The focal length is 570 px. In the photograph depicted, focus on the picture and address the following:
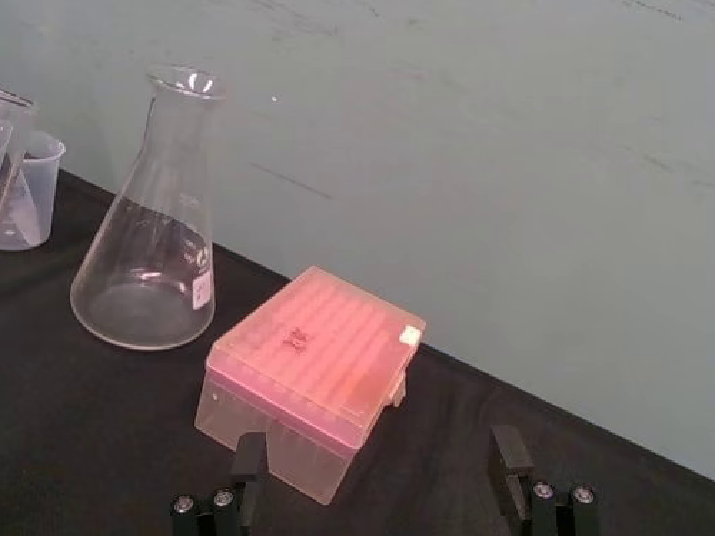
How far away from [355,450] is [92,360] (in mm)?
157

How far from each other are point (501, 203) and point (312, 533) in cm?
45.8

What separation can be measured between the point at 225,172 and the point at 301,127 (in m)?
0.126

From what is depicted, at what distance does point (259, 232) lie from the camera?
746 mm

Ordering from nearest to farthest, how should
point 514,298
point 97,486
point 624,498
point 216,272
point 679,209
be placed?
point 97,486 → point 624,498 → point 216,272 → point 679,209 → point 514,298

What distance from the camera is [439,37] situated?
591mm

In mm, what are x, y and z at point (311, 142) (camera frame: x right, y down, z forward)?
(-57, -153, 678)

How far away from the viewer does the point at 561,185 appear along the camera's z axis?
608 millimetres

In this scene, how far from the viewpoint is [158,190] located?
0.959 ft

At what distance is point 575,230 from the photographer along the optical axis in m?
0.621

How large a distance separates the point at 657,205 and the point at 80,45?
28.98 inches

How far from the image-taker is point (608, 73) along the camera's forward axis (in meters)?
0.557

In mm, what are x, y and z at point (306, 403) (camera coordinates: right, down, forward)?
(-23, 61, 256)

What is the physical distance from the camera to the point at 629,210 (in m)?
0.597

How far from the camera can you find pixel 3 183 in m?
0.110

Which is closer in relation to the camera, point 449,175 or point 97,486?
point 97,486

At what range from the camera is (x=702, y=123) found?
549 mm

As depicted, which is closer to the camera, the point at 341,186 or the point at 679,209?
the point at 679,209

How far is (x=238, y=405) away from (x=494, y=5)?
1.600ft

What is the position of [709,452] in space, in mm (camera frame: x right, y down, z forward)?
(411, 215, 667)

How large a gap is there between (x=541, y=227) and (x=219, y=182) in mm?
408

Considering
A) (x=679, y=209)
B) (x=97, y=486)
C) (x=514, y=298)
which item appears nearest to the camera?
(x=97, y=486)

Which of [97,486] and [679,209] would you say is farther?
[679,209]
